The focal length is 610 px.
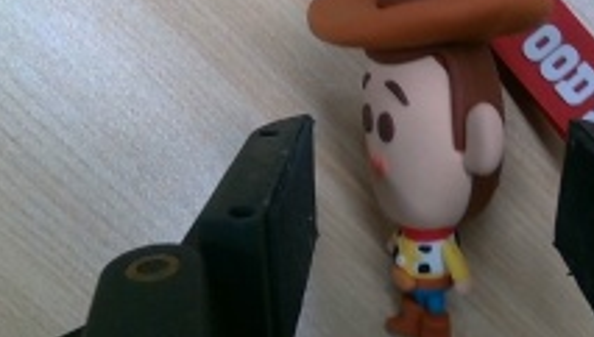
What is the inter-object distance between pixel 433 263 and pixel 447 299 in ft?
0.07

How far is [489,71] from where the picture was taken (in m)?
0.08

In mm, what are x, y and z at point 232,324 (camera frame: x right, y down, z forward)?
(-7, 19, 77)

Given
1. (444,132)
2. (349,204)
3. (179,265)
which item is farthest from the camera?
(349,204)

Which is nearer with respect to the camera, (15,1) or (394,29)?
(394,29)

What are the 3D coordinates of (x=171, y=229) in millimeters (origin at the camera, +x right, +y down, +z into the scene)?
(-25, 12, 129)

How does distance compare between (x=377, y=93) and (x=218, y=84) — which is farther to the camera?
(x=218, y=84)

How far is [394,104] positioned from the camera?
3.75 inches

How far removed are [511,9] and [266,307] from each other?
0.159 feet

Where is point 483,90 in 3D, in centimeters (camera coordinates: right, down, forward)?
(2.7, -1.1, 8.4)

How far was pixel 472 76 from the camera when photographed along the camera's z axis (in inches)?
3.37

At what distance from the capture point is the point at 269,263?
7.4cm

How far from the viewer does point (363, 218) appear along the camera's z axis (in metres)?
0.12

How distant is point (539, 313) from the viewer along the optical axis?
120 mm

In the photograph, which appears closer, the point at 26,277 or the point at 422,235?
the point at 422,235

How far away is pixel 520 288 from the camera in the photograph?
12.0 cm

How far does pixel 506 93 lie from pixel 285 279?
6.4cm

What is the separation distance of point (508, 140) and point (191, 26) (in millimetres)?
67

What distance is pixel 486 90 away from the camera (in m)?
0.08

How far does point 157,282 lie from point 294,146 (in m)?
0.03

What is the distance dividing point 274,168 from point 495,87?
33 mm

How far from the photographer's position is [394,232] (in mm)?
112

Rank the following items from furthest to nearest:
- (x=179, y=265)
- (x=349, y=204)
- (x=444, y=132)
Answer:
(x=349, y=204) > (x=444, y=132) > (x=179, y=265)
